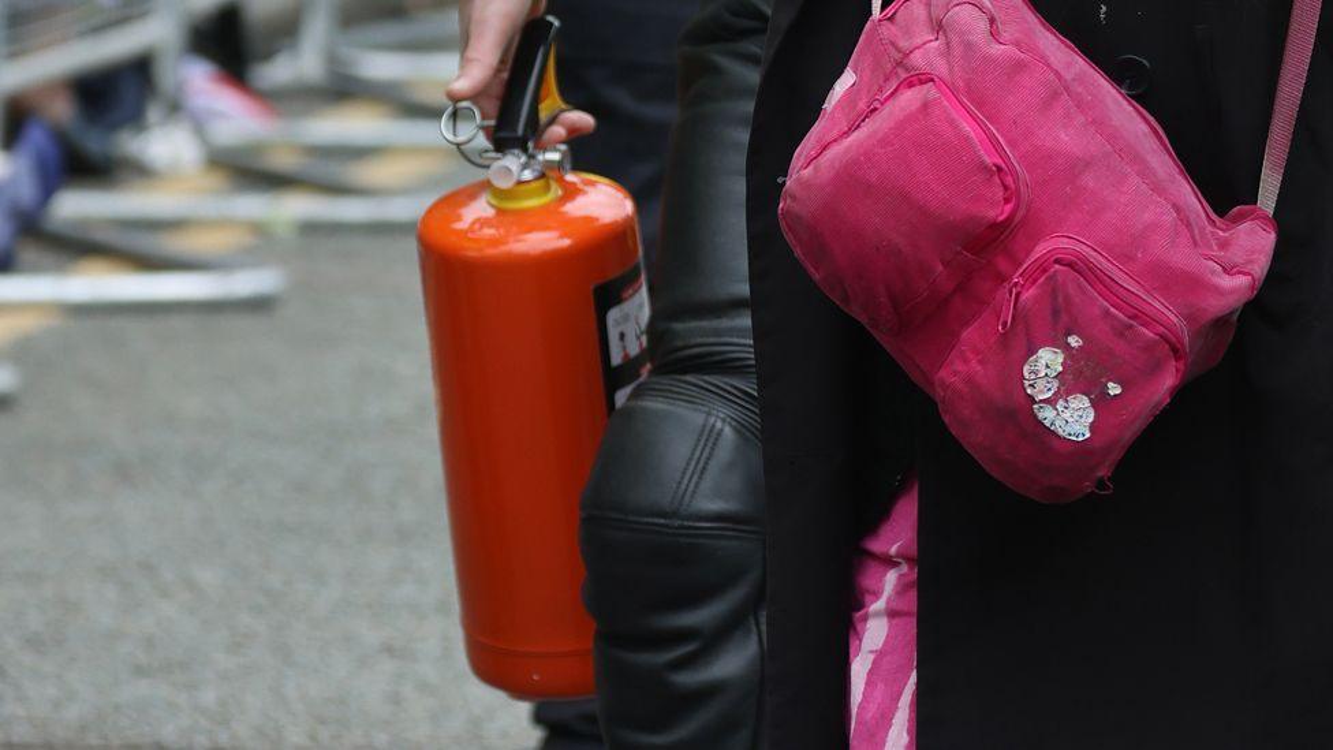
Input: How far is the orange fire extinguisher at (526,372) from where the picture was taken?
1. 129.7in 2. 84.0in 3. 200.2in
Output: 2.
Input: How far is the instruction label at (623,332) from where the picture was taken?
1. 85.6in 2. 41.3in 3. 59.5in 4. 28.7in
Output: 1.
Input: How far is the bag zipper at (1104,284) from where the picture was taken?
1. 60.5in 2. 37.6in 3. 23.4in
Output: 1.
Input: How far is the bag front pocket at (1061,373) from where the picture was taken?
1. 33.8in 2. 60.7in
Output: 2.
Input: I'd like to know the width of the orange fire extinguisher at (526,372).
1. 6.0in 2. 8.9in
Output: 1.
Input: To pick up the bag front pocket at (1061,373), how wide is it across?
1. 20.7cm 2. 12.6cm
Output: 2.
